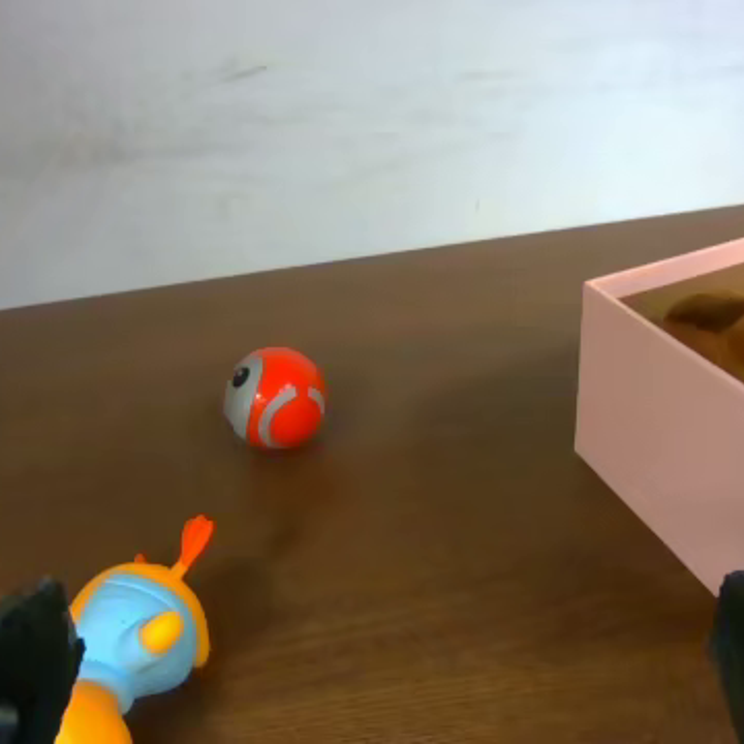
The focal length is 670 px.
**Would the blue-and-orange toy be on the left or right hand side of a person looking over the camera's shoulder?
(A) left
(B) right**
(A) left

**In the camera image, which side of the blue-and-orange toy, right or left, is the one farther from the gripper?
(A) left
(B) right**
(A) left

